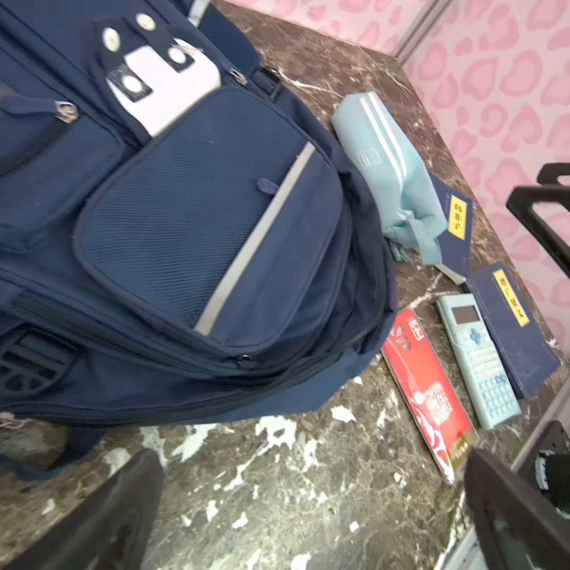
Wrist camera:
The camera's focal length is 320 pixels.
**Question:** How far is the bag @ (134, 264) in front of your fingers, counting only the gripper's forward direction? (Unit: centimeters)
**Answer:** 13.0 cm

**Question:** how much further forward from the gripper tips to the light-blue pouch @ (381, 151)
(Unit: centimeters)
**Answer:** 39.7 cm

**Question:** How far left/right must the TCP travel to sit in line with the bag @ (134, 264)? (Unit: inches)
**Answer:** 4.4 in left

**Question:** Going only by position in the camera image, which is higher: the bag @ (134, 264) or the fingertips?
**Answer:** The bag @ (134, 264)

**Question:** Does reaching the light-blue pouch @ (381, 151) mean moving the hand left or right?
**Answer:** Right

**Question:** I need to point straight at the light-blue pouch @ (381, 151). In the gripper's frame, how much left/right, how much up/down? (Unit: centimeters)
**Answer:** 10.1 cm right, 4.5 cm up

